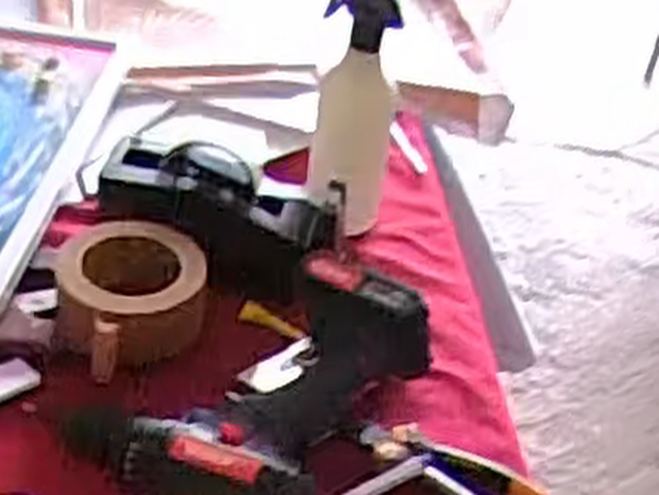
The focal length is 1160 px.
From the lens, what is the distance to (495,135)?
130.9 centimetres

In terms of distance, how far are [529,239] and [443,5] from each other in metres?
1.074

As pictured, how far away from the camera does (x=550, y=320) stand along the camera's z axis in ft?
7.598

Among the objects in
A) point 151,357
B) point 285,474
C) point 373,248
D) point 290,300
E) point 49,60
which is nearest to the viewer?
point 285,474

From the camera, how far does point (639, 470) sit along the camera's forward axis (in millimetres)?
1991

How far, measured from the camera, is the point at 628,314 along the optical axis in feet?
7.787

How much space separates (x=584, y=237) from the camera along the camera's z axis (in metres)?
2.613

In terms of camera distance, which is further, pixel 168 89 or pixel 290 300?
pixel 168 89

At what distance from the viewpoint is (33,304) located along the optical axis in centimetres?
89.2

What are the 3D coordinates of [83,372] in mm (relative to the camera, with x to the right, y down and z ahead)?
(-175, 89, 827)

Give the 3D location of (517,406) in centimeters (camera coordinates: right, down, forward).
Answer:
(34.0, 28.8, 208.0)

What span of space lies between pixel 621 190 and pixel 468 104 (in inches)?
59.78

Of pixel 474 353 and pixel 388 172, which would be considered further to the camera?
pixel 388 172

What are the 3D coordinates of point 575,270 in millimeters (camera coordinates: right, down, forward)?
(531, 50, 2492)

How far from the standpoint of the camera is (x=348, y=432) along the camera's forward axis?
32.64 inches

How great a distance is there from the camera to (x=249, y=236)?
933 mm

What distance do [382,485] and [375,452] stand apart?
33 mm

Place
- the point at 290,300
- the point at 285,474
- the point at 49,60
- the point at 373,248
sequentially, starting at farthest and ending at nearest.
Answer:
the point at 49,60
the point at 373,248
the point at 290,300
the point at 285,474

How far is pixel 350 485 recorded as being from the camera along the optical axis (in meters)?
0.794

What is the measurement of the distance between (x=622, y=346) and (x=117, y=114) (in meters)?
1.387

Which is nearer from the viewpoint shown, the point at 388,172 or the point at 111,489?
the point at 111,489

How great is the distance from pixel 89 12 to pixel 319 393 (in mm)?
718

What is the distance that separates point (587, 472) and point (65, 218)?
1244mm
